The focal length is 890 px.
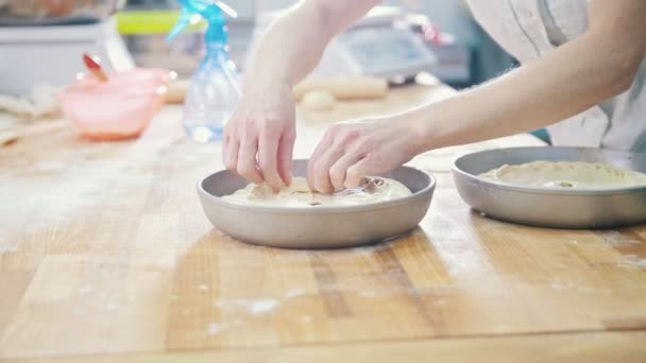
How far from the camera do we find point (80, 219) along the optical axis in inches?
47.4

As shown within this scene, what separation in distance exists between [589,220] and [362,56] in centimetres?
139

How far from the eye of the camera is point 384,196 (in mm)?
1126

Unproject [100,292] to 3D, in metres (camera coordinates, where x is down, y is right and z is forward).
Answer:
(0.11, -0.23, 0.92)

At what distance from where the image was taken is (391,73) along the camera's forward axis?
2354mm

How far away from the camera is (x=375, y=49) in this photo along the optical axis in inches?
96.0

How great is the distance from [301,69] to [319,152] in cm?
28

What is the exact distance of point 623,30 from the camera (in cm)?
110

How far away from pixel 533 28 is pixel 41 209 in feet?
2.66

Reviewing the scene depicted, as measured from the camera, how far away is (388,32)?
8.39 ft

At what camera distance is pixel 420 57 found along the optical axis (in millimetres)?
2438

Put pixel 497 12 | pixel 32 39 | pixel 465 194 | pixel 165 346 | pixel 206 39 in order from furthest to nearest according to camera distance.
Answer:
pixel 32 39, pixel 206 39, pixel 497 12, pixel 465 194, pixel 165 346

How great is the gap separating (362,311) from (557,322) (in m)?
0.18

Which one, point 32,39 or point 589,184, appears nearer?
point 589,184

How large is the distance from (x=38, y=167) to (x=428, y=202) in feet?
2.54

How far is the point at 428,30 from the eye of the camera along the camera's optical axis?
2.96 metres

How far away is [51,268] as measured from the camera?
998 mm

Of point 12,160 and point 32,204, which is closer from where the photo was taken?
point 32,204

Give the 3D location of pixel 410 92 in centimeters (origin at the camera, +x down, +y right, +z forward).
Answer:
(-23, 23, 232)

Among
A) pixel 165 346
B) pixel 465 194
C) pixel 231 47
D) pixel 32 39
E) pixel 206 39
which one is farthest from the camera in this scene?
pixel 231 47

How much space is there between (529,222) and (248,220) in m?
0.35

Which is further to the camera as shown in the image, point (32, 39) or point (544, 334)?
point (32, 39)

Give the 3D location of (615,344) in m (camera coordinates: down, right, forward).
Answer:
(0.14, 0.25, 0.78)
